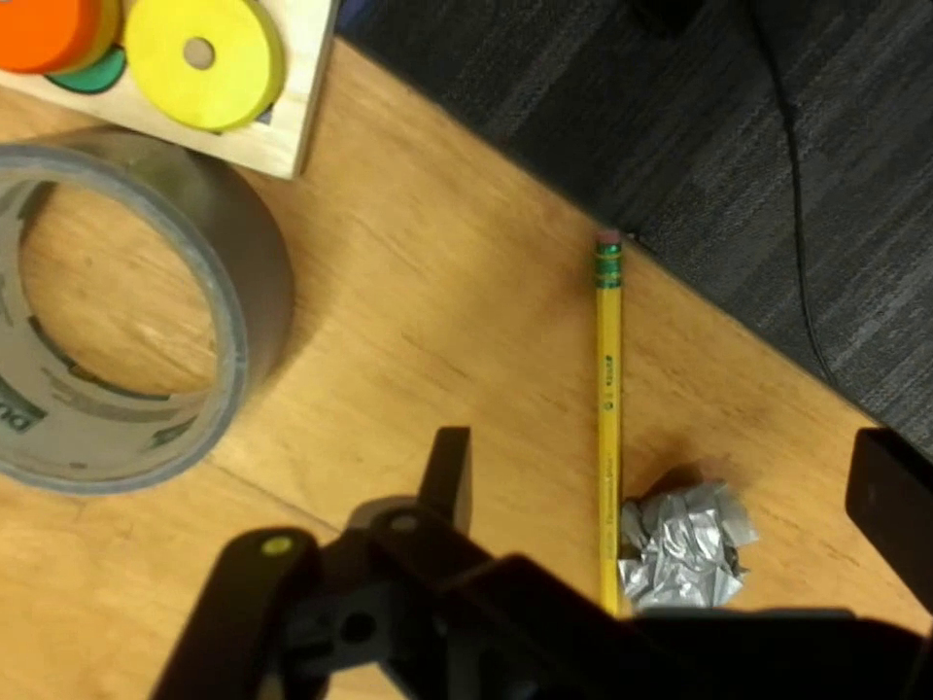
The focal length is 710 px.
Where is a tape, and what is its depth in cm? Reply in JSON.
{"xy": [79, 436], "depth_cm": 20.7}
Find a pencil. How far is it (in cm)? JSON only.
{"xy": [609, 239], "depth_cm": 21.8}
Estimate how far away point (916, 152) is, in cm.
108.2
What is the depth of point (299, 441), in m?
0.24
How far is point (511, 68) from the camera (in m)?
1.01
